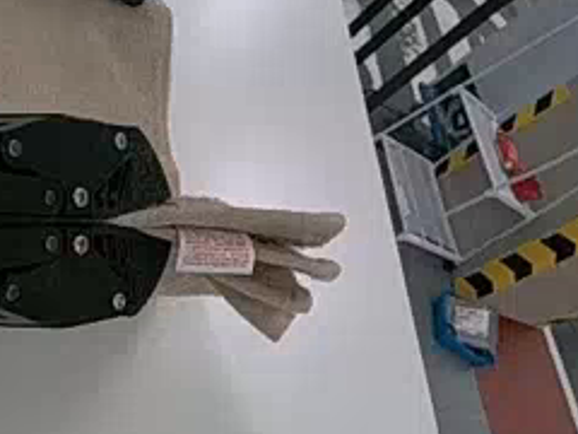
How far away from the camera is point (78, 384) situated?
0.294m

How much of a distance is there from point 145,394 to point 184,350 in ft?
0.123

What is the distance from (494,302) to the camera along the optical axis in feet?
7.694

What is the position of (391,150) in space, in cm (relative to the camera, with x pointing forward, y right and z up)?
(234.7, 47.0, 30.2)

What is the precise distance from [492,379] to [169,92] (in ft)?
6.967

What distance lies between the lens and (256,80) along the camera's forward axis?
1.764 ft

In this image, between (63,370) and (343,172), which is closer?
(63,370)

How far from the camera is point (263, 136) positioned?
0.504 metres

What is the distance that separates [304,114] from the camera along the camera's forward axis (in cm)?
56.6

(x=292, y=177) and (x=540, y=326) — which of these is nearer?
(x=292, y=177)

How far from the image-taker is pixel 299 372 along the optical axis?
0.393m

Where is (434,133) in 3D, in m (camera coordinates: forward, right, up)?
(2.683, 0.770, 0.438)

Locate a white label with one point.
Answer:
(215, 251)

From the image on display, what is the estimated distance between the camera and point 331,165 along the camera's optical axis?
0.552m

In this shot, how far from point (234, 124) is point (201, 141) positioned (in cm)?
5.0

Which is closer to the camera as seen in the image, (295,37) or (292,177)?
(292,177)

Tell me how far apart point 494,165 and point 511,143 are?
0.207 meters

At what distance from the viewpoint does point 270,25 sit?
60.6cm
